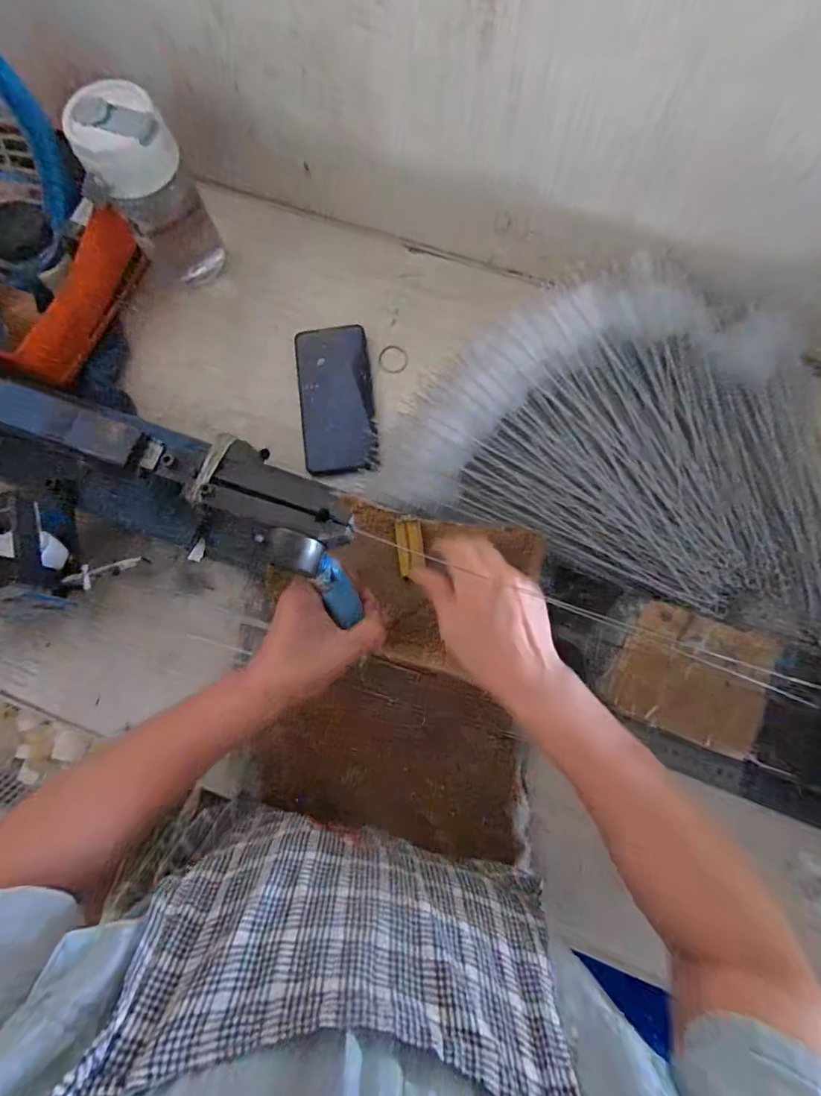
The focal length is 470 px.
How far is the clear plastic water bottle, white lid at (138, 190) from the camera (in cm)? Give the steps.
Edges: (92, 82), (185, 283)
Actual span parallel to the image plane ~ 21.7 cm
Span in pixels = sqrt((185 - 92)**2 + (283 - 82)**2) = 221 px
Depth = focal length * actual span / span in pixels = 470 * 21.7 / 221 = 46.1 cm
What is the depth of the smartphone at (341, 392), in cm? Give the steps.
Edges: (328, 327), (343, 476)
Actual span parallel to the image plane ~ 15.8 cm
Span in pixels = sqrt((343 - 328)**2 + (476 - 327)**2) = 150 px
Depth = focal length * actual span / span in pixels = 470 * 15.8 / 150 = 49.5 cm
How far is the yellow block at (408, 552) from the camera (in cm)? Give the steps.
Edges: (402, 518), (410, 579)
Actual span parallel to the image plane ~ 5.4 cm
Span in pixels = sqrt((410 - 402)**2 + (579 - 518)**2) = 62 px
Depth = focal length * actual span / span in pixels = 470 * 5.4 / 62 = 40.9 cm
